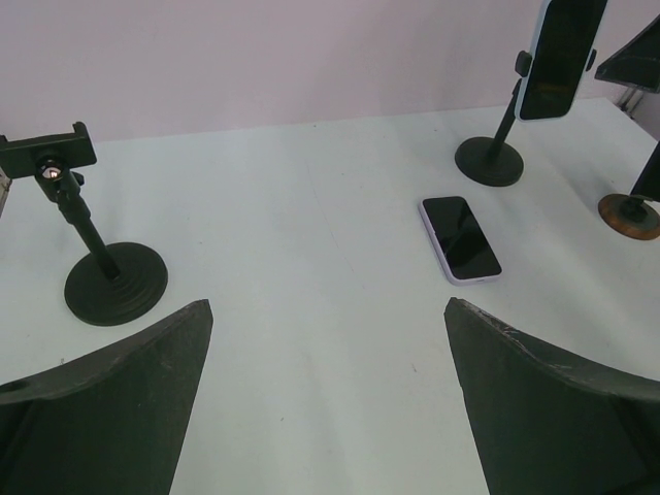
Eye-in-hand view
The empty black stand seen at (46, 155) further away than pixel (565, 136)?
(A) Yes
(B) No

(B)

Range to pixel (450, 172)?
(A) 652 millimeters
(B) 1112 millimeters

(A)

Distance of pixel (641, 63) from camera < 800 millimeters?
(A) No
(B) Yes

(B)

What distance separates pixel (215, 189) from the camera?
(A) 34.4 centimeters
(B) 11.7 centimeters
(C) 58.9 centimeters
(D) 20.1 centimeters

(C)

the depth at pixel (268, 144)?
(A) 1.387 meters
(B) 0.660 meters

(B)

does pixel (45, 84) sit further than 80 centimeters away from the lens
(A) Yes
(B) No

(B)

